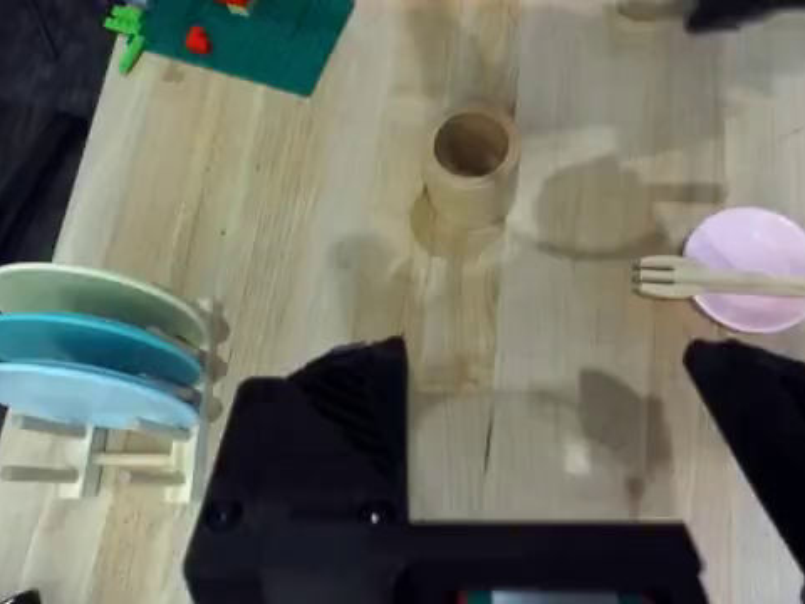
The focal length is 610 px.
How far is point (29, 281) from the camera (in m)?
0.30
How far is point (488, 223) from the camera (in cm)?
39.9
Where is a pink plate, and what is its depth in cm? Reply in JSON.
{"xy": [758, 252], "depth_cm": 37.3}
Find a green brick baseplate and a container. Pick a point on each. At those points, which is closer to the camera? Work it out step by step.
Green brick baseplate: at (238, 36), depth ≈ 46.5 cm
Container: at (468, 160), depth ≈ 39.2 cm
Compare the depths: 39.2 < 46.5
Closer: container
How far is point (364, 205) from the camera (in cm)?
41.7
